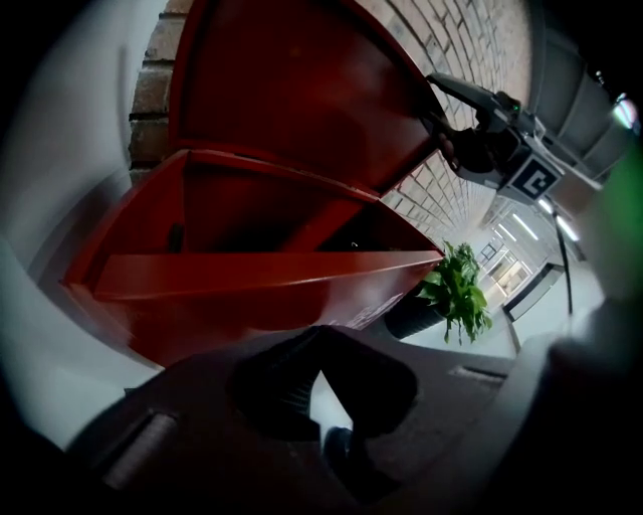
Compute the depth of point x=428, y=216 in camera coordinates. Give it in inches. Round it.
27 inches.
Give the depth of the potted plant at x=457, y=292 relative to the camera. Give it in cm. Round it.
50 centimeters.
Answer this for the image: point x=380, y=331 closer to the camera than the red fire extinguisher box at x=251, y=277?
No.
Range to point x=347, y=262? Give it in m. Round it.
0.08 meters.
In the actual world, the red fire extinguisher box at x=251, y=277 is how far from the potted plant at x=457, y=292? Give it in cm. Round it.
77 centimeters.
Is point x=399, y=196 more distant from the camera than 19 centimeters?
Yes.
